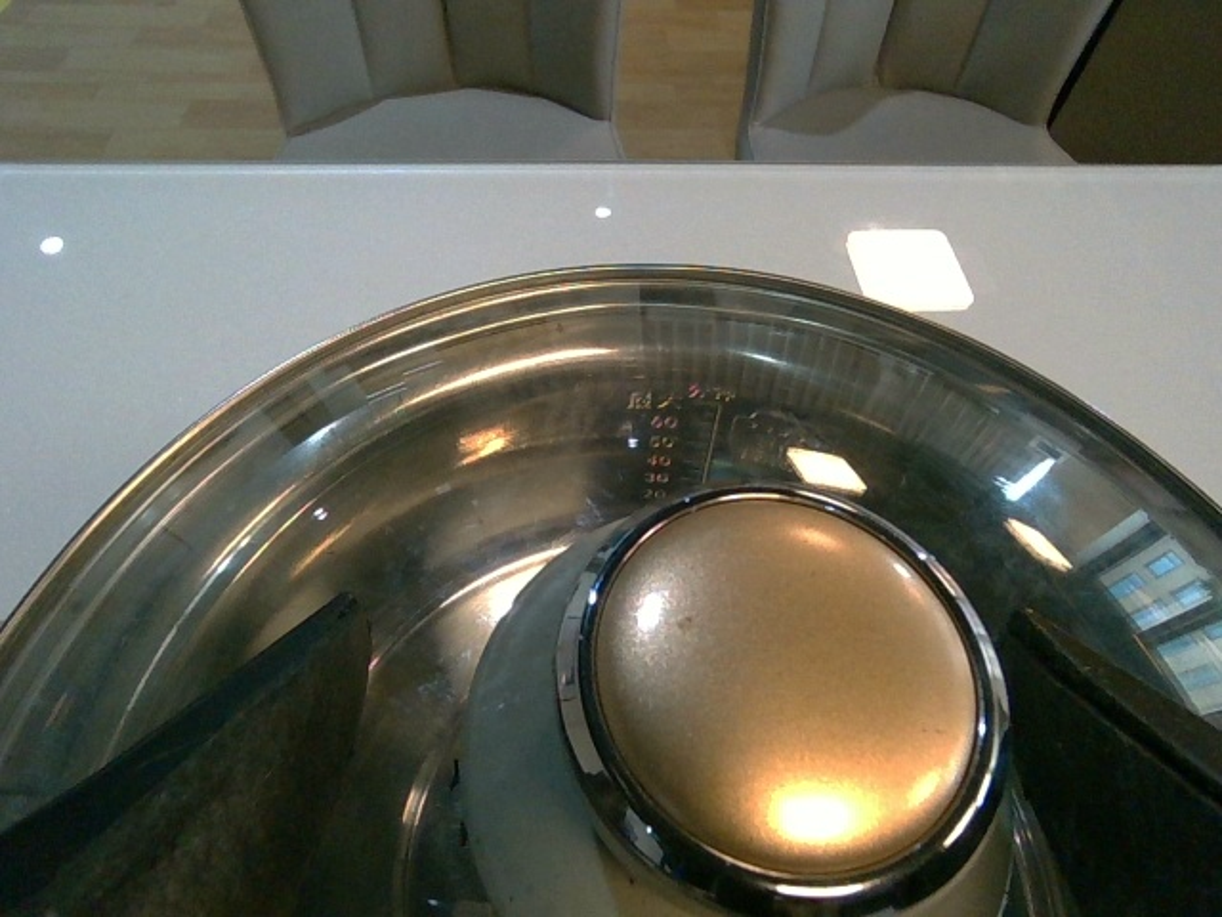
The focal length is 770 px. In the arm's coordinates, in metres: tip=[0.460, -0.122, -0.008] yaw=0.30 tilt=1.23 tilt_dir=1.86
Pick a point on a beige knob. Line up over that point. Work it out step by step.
Beige knob: pixel (787, 677)
Where the gripper would land: (675, 629)
Offset right in the image ≈ 0.007 m
Offset up in the image ≈ -0.017 m
Image right, in the arm's axes = (cos(yaw), sin(yaw)) = (cos(0.30), sin(0.30)) = (0.955, 0.296)
Image up, in the arm's axes = (-sin(yaw), cos(yaw)) = (-0.296, 0.955)
Move = offset right * image right + offset up * image up = 0.007 * (0.955, 0.296) + (-0.017) * (-0.296, 0.955) = (0.012, -0.014) m
Goal = tip + move = (0.460, -0.122) + (0.012, -0.014) = (0.472, -0.136) m
Length of the move = sqrt(0.012^2 + (-0.014)^2) = 0.018 m
Already lined up (within 0.02 m)? 0.018 < 0.02, so yes
